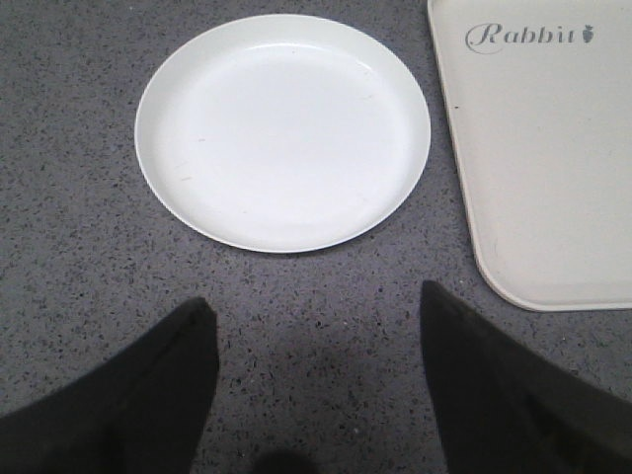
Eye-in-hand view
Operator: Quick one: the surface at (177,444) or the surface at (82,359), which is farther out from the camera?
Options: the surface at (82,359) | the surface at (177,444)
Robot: the surface at (82,359)
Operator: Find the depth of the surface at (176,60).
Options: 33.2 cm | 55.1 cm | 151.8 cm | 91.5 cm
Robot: 33.2 cm
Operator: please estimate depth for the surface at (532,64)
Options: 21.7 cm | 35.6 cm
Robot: 35.6 cm
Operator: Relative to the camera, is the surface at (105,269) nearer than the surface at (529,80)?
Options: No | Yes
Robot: Yes
